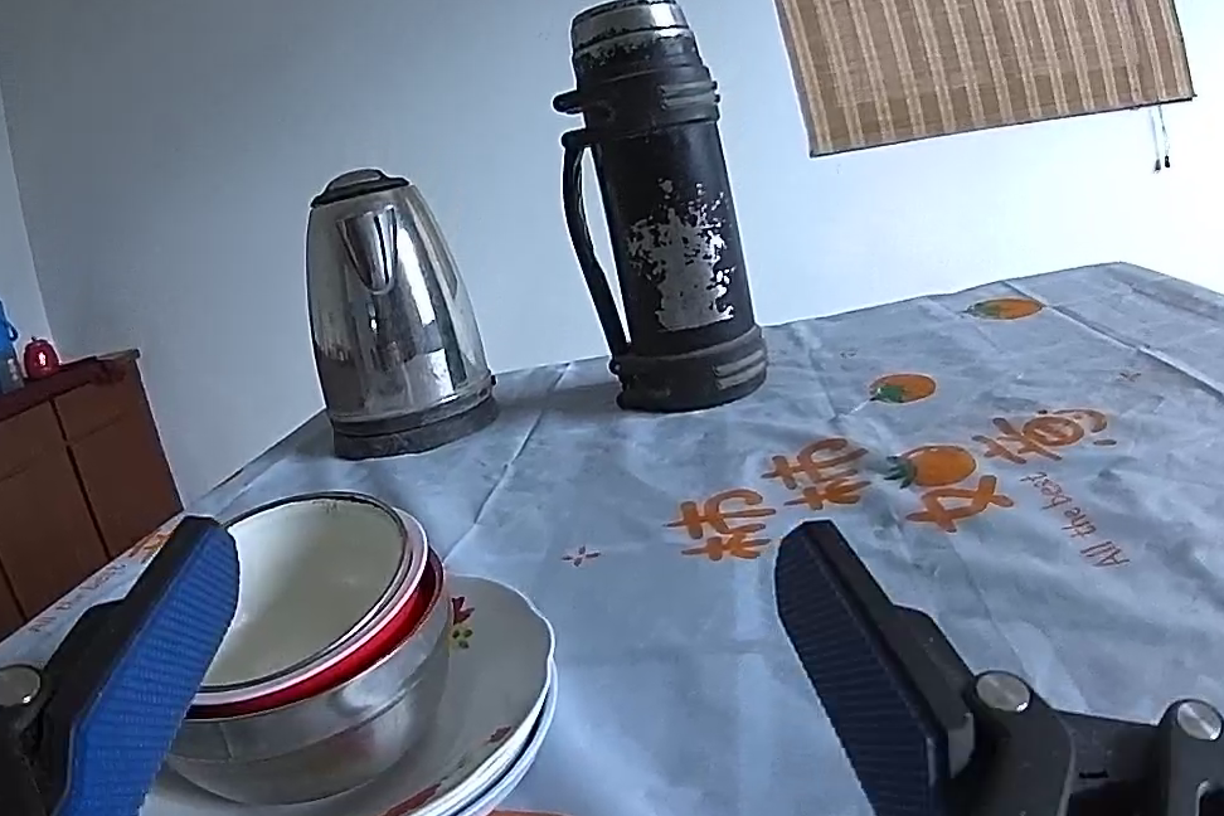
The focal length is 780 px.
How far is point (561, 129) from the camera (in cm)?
191.2
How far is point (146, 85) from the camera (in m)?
2.22
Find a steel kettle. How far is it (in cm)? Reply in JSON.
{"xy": [407, 383], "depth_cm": 68.2}
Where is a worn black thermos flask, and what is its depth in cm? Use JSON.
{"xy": [694, 349], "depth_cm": 60.7}
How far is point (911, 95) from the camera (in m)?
1.69
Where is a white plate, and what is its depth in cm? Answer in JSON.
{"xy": [498, 668], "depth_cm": 26.9}
